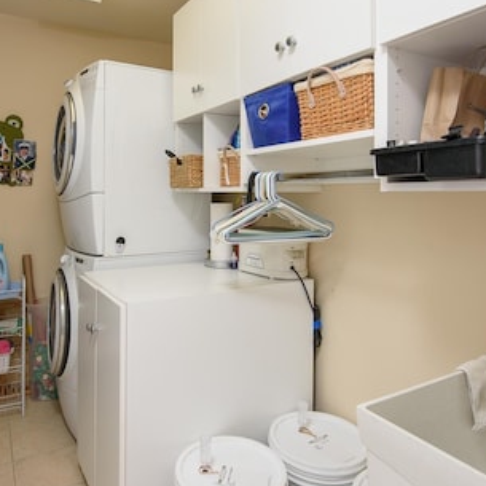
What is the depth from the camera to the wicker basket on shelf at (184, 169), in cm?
203.3
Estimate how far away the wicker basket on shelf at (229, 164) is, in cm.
175.0
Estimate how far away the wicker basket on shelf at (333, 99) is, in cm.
117.3
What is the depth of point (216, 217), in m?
2.152
